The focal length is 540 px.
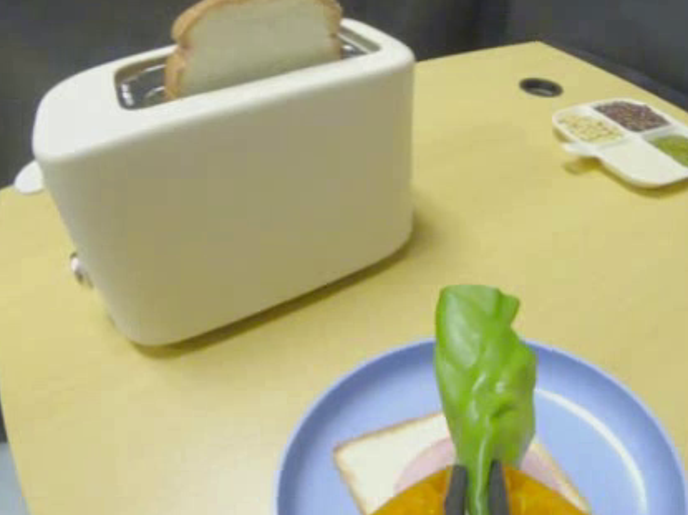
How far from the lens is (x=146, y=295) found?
302 millimetres

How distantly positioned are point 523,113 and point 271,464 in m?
0.500

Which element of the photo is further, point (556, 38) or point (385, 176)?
point (556, 38)

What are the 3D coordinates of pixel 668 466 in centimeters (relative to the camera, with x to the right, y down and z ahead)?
(16.0, 12.6, 22.2)

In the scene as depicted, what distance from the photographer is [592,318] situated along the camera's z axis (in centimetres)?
34.4

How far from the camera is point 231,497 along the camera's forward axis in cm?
26.7

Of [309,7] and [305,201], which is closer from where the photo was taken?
[309,7]

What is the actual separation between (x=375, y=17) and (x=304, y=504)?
0.819m

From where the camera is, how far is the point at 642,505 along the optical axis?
22.2 cm

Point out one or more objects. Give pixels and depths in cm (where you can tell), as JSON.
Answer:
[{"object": "round blue plate", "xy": [632, 459], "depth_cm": 24.2}, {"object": "pale bread slice", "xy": [392, 459], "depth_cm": 25.3}, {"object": "crinkled green lettuce leaf", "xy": [484, 380]}]

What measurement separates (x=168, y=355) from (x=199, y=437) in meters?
0.073

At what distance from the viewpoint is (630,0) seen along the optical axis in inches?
25.43

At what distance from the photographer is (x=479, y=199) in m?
0.451

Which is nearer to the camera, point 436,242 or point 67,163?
point 67,163

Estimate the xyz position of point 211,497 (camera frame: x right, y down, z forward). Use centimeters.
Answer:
(-8.1, 14.7, 26.7)

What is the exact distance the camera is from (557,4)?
76.2 cm

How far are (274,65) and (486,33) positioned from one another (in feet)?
2.574

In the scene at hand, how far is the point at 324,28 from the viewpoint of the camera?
26.3 cm
